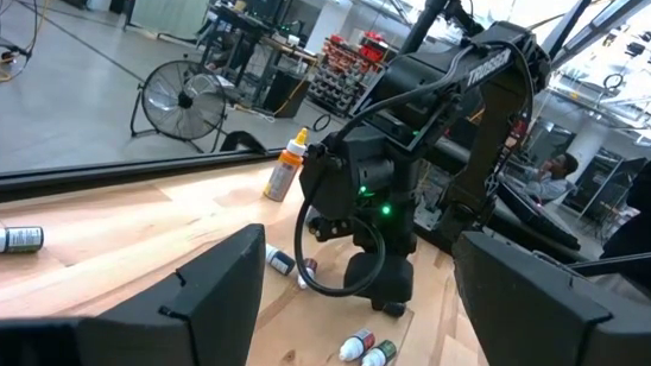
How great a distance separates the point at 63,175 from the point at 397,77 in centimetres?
35.6

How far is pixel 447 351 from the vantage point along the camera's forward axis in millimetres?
463

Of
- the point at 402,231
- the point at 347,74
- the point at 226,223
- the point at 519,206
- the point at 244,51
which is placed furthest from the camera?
the point at 347,74

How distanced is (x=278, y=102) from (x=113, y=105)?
5.311ft

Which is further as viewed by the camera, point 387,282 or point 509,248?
point 387,282

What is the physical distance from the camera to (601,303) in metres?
0.066

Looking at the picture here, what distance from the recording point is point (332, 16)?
15.675 feet

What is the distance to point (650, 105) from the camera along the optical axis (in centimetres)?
401.7

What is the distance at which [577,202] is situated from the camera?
4121mm

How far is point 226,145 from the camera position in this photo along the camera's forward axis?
0.751 metres

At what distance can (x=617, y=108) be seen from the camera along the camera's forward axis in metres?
4.148

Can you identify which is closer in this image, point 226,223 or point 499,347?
point 499,347

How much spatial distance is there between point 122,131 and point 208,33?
4.619 feet

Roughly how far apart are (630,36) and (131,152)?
4870mm

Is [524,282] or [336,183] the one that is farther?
[336,183]

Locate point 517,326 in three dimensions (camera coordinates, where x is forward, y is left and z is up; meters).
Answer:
(0.079, -0.040, -0.029)

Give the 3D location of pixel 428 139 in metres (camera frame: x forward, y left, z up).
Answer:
(0.342, -0.092, 0.039)

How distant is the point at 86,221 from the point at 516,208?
128.7 cm

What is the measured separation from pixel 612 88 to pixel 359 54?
2.794 metres

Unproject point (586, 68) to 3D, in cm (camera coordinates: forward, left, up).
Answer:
(415.8, -287.7, 126.6)

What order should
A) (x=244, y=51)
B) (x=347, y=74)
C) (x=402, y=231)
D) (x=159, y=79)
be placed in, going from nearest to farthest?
(x=402, y=231) → (x=159, y=79) → (x=244, y=51) → (x=347, y=74)

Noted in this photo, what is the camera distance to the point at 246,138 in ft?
2.465

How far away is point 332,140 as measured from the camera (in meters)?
0.323
